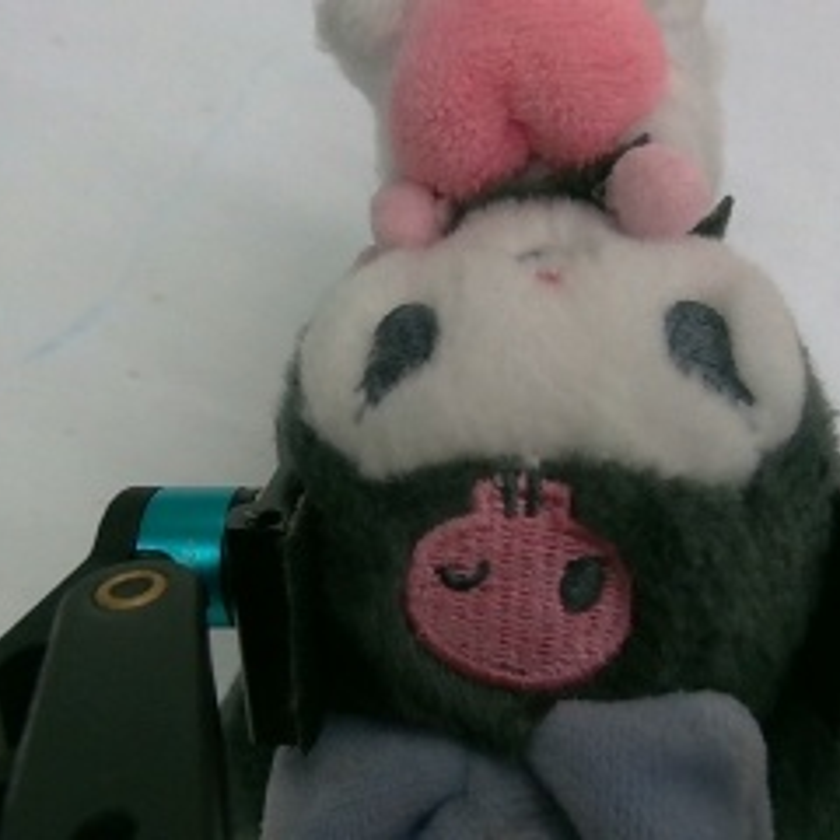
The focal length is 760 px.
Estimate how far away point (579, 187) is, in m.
0.070
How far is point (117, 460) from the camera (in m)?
0.136
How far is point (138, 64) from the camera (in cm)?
16.4
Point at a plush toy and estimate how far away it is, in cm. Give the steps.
Position in the image: (516, 85)
Endpoints: (379, 122), (715, 122)
Span in the image = 715 − 379 = 336 px
Actual span ≈ 3.2 cm
Distance = focal length × actual span ÷ span in the image = 760 × 3.2 ÷ 336 = 7.2 cm
